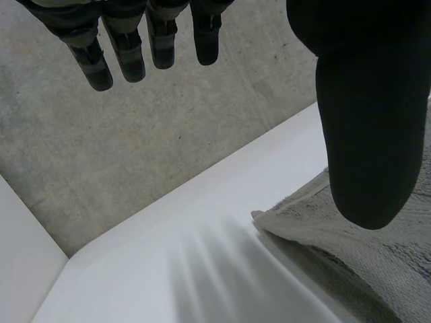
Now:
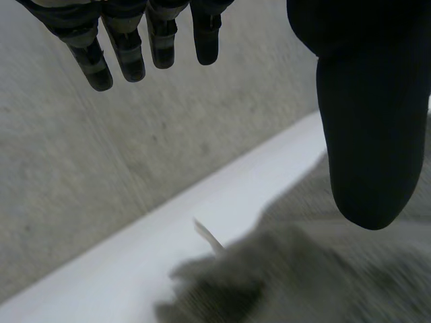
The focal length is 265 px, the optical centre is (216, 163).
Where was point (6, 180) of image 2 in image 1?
[163, 98]
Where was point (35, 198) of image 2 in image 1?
[183, 113]
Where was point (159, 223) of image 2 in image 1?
[288, 134]
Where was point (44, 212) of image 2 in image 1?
[191, 125]
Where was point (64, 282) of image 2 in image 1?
[216, 178]
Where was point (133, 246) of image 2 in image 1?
[269, 151]
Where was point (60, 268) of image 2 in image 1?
[204, 170]
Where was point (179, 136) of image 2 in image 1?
[298, 55]
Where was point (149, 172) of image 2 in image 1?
[271, 91]
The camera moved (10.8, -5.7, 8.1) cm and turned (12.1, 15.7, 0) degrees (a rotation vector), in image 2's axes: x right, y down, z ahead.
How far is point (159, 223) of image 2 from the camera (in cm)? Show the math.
Match in image 1: (288, 134)
Lens distortion: small
Corrected for the turn = (288, 134) rotated by (-12.1, -15.7, 0) degrees = (213, 191)
Parallax in x = 213 - 159 = 54 px
Pixels from centre = 213 - 216 = -3 px
Depth = (focal length * move right - pixels from centre * move ahead) / parallax = (265 * 10.8 - (-3) * 8.1) / 54 = (2862 - (-24.3)) / 54 = 2886.3 / 54 = 53.5 cm
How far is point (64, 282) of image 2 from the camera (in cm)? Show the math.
Match in image 1: (216, 178)
Lens distortion: small
Corrected for the turn = (216, 178) rotated by (-12.1, -15.7, 0) degrees = (140, 238)
Parallax in x = 140 - 64 = 76 px
Pixels from centre = 140 - 216 = -76 px
Depth = (focal length * move right - pixels from centre * move ahead) / parallax = (265 * 10.8 - (-76) * 8.1) / 76 = (2862 - (-615.6)) / 76 = 3477.6 / 76 = 45.8 cm
